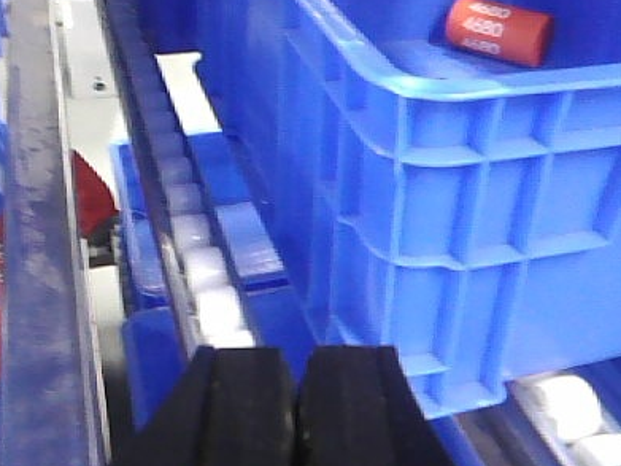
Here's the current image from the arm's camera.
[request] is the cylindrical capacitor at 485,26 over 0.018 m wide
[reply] Yes
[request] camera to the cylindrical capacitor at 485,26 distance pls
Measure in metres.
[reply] Around 0.686 m
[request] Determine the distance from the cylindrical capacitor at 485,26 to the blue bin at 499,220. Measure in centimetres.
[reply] Around 42.0 cm
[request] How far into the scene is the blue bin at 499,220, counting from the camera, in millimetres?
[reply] Around 304 mm
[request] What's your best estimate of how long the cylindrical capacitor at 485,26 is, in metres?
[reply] Around 0.094 m
